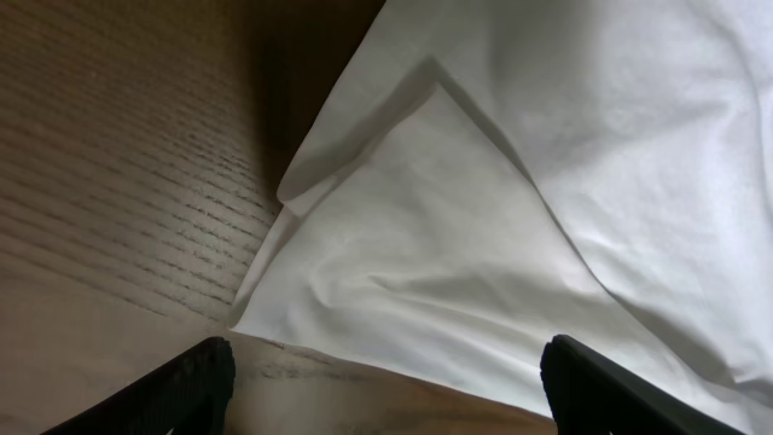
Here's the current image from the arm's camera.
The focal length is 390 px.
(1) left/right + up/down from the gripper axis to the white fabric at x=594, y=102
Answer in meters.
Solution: right: 0.088 meters and up: 0.044 meters
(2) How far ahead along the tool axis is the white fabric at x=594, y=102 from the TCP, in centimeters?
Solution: 10.0 centimeters
